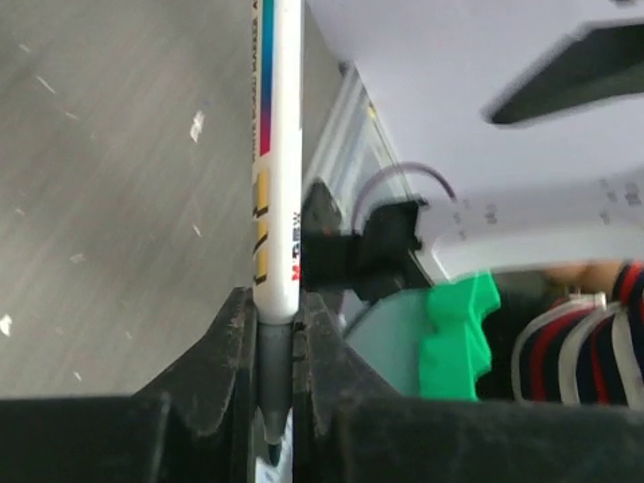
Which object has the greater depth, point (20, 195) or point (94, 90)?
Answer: Point (94, 90)
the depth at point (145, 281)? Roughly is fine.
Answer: 0.43 metres
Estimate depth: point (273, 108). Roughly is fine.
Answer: 0.11 metres
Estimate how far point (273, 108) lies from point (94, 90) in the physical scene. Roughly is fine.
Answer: 0.33 metres
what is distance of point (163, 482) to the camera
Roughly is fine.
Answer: 0.04 metres
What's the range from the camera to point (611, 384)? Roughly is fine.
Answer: 0.96 metres
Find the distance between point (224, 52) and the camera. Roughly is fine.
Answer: 0.53 metres
